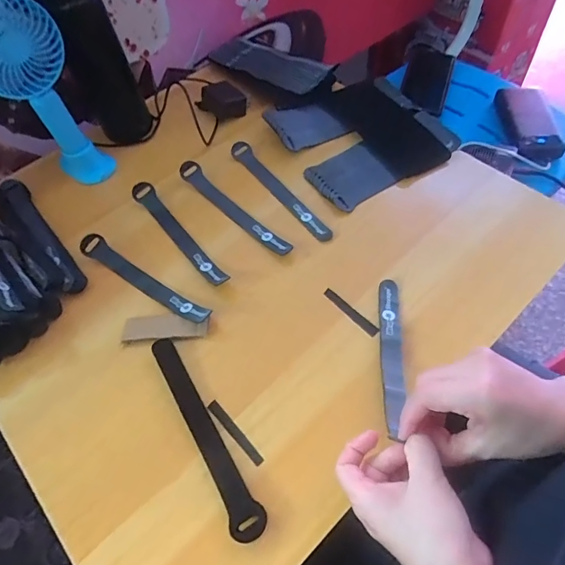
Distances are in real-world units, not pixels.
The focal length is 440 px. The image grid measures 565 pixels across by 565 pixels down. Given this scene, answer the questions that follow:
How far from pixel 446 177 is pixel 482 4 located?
4.222ft

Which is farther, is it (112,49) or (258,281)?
(112,49)

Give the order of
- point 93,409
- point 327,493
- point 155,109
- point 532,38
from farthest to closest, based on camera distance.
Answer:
point 532,38 > point 155,109 > point 93,409 > point 327,493

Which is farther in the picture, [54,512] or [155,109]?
[155,109]

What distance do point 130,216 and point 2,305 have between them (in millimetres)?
186

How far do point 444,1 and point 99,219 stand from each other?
1.658m

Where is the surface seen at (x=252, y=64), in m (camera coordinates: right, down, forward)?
(-0.051, -0.377, 0.749)

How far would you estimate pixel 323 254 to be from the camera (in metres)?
0.500

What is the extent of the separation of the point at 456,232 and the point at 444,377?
281mm

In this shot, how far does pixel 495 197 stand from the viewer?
54.5cm

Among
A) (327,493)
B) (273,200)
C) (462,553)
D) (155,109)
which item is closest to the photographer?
(462,553)

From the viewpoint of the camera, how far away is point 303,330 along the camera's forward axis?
0.441m

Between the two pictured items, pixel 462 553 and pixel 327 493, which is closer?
pixel 462 553

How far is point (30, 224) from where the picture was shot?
1.850 ft

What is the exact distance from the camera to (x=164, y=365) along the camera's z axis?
438 mm

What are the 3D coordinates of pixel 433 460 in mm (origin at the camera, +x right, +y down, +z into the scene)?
(102, 120, 290)

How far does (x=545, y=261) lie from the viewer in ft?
1.602

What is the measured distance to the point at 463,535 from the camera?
0.858 ft

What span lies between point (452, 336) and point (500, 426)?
0.515 ft

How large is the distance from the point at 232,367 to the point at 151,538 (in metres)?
0.152

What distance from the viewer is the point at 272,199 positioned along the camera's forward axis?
22.06 inches

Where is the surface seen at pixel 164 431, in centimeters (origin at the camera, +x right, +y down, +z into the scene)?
(-10.8, 13.7, 40.8)

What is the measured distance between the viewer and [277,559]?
1.121 ft
